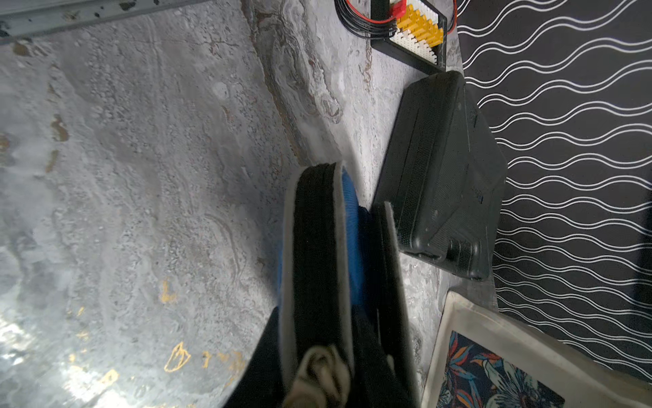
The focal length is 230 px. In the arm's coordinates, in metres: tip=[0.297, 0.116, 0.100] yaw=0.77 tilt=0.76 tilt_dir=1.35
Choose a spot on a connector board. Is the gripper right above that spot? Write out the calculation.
Connector board: pixel (417, 43)
Going straight down, the gripper lands at: (242, 259)
Error right in the image ≈ 0.220 m
Error up in the image ≈ 0.209 m
Image right, in the arm's axes = (cos(yaw), sin(yaw)) = (cos(0.77), sin(0.77)) = (0.718, 0.696)
Image up, in the arm's axes = (-sin(yaw), cos(yaw)) = (-0.696, 0.718)
Move = error right × image right + error up × image up = 0.220 × (0.718, 0.696) + 0.209 × (-0.696, 0.718) = (0.012, 0.303) m
Goal = tip + move = (0.297, 0.116) + (0.012, 0.303) = (0.309, 0.419) m
Distance to move = √(0.012² + 0.303²) = 0.303 m
Lined up (within 0.02 m)? 0.303 ≥ 0.02, so no
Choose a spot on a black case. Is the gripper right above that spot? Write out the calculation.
Black case: pixel (445, 166)
Going straight down, the gripper lands at: (242, 259)
Error right in the image ≈ 0.189 m
Error up in the image ≈ 0.067 m
Image right, in the arm's axes = (cos(yaw), sin(yaw)) = (cos(0.77), sin(0.77)) = (0.718, 0.696)
Image up, in the arm's axes = (-sin(yaw), cos(yaw)) = (-0.696, 0.718)
Move = error right × image right + error up × image up = 0.189 × (0.718, 0.696) + 0.067 × (-0.696, 0.718) = (0.089, 0.180) m
Goal = tip + move = (0.297, 0.116) + (0.089, 0.180) = (0.386, 0.296) m
Distance to move = √(0.089² + 0.180²) = 0.201 m
Lined up (within 0.02 m)? 0.201 ≥ 0.02, so no
